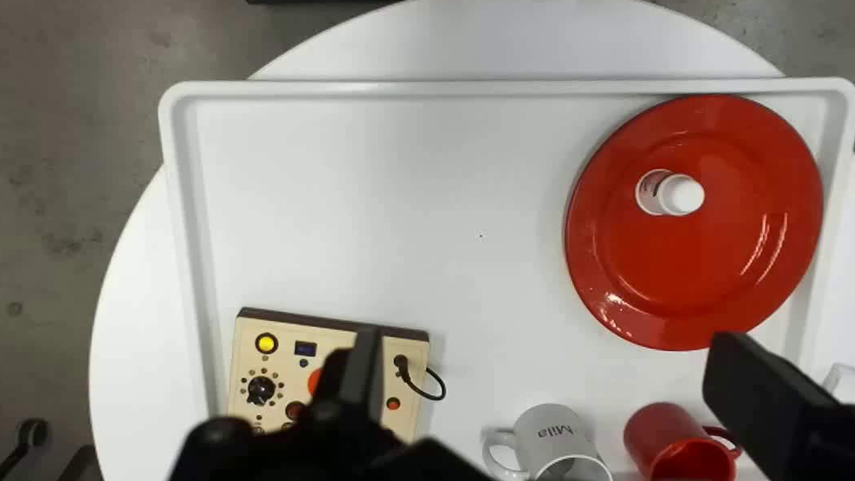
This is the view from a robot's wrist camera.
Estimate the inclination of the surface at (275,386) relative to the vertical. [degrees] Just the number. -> 80
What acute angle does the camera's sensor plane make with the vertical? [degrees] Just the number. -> 77
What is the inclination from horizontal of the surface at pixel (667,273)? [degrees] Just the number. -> 2
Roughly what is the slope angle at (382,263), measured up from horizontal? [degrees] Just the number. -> 1
